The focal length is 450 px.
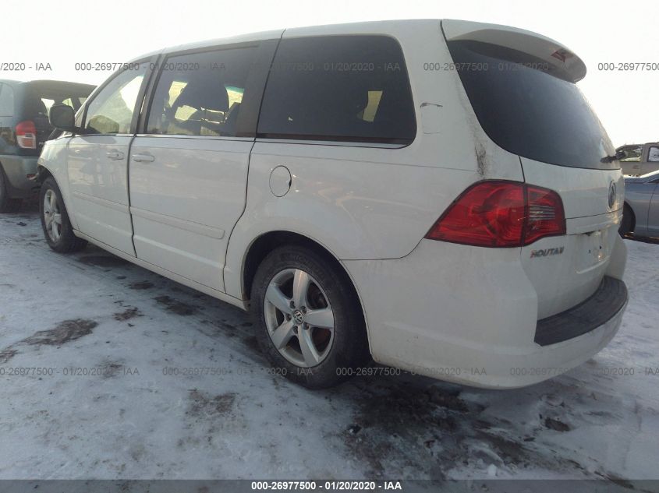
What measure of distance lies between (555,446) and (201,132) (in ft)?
8.28

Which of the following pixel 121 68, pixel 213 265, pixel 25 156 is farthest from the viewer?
pixel 25 156

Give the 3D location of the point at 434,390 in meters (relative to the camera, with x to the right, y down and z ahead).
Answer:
(0.57, 0.78, 2.44)

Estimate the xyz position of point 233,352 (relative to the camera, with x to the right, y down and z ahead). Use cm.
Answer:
(-58, 64, 272)

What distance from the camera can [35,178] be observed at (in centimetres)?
470

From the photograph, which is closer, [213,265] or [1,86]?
[213,265]

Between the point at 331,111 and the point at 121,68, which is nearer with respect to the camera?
the point at 331,111

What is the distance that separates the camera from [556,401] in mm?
2375

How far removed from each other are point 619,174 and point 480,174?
1230mm

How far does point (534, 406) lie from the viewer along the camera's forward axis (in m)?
2.33

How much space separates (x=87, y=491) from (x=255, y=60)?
2229mm

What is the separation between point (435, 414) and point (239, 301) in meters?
1.24

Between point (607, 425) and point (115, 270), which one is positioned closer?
point (607, 425)

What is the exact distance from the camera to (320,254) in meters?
2.20

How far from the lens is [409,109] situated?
1912 mm

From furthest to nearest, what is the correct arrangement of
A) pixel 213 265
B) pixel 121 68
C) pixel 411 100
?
pixel 121 68 → pixel 213 265 → pixel 411 100

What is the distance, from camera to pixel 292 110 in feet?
7.68

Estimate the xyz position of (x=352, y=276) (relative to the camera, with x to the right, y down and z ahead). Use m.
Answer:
(0.11, 0.13, 2.02)

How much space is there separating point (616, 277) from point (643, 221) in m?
5.34

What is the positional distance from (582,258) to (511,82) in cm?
84

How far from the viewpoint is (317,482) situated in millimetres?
1757

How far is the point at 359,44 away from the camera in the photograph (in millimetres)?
2160

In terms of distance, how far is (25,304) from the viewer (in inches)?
129
